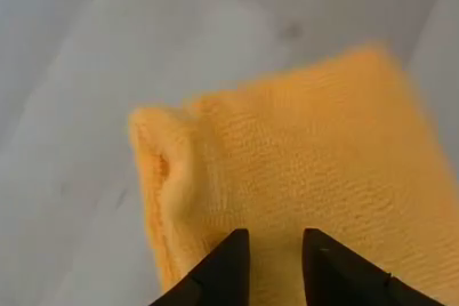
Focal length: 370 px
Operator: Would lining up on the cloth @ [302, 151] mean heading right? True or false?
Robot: true
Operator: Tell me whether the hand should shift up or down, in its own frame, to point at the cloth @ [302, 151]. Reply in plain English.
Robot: In the gripper's own frame, the vertical direction toward the cloth @ [302, 151] is up.
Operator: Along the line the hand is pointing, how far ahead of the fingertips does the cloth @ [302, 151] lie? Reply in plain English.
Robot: The cloth @ [302, 151] lies ahead of the gripper tips, along the gripper axis, by 31 mm.
